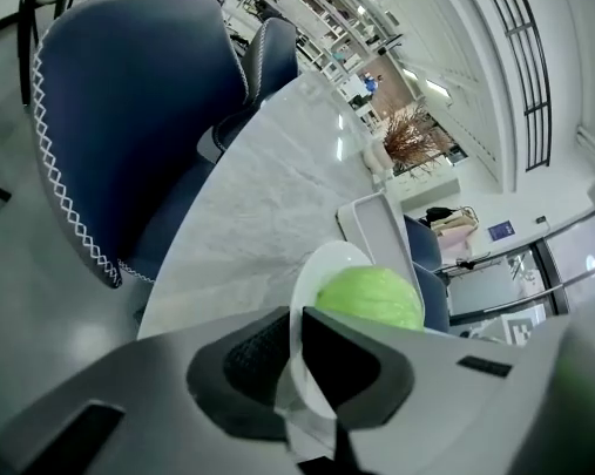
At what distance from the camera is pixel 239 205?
170 millimetres

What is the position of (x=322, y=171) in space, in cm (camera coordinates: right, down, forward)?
(4.5, -11.9, 30.6)

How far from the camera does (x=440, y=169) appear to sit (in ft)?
9.977

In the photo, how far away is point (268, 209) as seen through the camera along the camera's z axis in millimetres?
194

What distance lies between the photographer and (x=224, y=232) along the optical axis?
15.1 cm

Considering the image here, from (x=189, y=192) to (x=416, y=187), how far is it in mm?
4262

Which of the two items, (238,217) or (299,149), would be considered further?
(299,149)

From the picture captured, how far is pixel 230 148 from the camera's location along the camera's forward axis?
17.9 cm

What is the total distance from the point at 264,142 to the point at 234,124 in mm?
483

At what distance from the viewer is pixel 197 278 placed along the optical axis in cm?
12.6

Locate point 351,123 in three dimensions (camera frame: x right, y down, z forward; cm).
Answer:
(22.5, -46.6, 62.8)

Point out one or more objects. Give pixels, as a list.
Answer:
- plate (317, 277)
- cabbage (372, 294)

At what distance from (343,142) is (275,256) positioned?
0.427 meters

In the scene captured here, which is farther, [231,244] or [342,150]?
[342,150]

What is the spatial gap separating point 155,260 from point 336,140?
1.703ft

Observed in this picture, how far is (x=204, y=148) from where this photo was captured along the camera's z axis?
1.657 feet

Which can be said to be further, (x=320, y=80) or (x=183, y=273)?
(x=320, y=80)

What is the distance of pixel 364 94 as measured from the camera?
3638 mm
